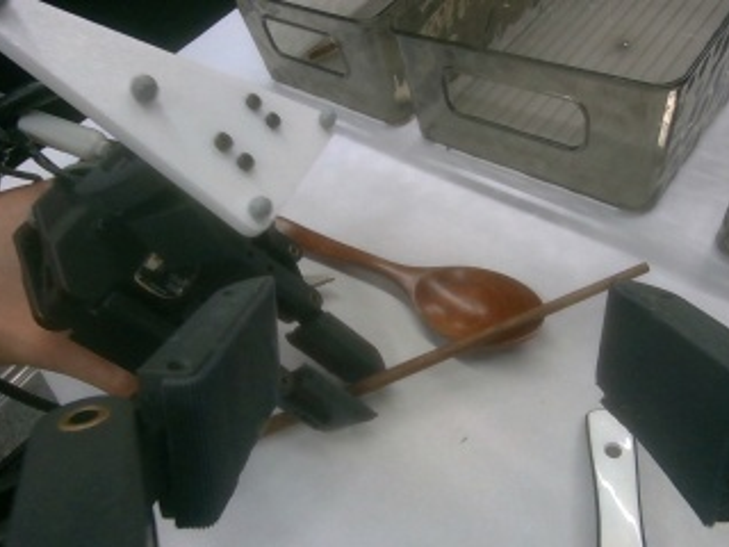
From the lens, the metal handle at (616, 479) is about 170 mm away.
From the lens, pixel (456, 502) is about 194 mm away.
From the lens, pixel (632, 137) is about 210 mm away.
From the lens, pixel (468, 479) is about 198 mm away.
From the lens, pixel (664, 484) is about 175 mm away.
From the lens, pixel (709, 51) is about 190 mm away.
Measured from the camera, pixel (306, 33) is 359 mm away.
